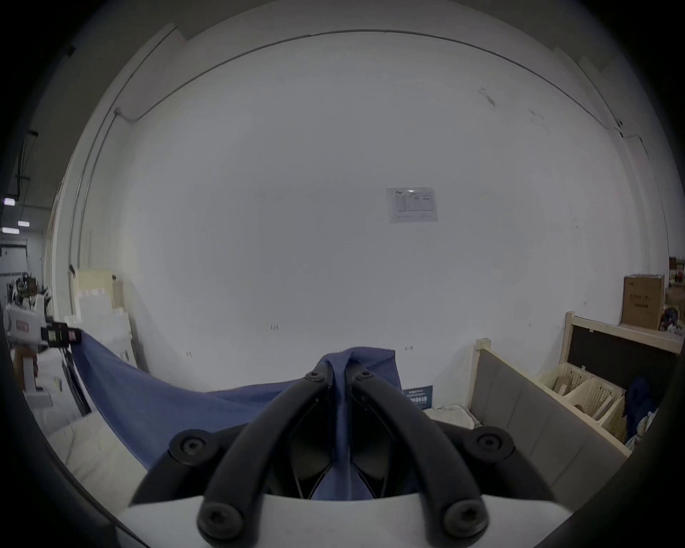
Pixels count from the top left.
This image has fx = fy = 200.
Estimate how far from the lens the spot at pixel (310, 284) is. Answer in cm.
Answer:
Its depth is about 87.2 cm.
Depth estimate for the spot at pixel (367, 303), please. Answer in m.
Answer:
About 0.850 m from the camera.
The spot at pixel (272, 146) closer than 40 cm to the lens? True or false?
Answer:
false
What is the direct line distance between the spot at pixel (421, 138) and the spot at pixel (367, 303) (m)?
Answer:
My estimate is 0.845 m.
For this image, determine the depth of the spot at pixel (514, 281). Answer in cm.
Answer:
77.7 cm or so.
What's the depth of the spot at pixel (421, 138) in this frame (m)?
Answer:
Roughly 0.810 m from the viewpoint.
